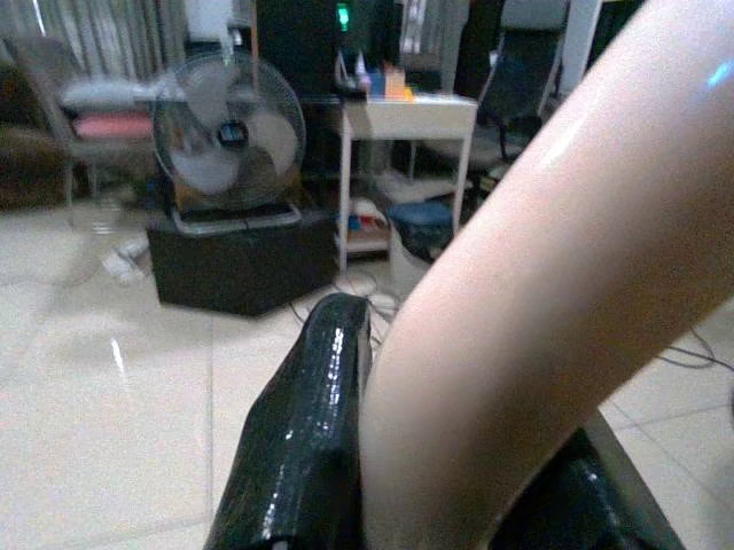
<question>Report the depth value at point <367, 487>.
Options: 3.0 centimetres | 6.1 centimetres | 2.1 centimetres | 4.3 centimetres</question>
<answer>6.1 centimetres</answer>
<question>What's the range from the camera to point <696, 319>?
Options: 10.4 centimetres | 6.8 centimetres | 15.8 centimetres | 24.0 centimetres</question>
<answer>6.8 centimetres</answer>
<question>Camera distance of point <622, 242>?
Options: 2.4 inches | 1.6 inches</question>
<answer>2.4 inches</answer>
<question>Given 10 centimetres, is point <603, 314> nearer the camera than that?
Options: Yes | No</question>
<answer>Yes</answer>
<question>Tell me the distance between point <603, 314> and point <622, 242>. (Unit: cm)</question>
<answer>1.0 centimetres</answer>
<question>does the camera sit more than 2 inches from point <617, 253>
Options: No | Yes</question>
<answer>Yes</answer>
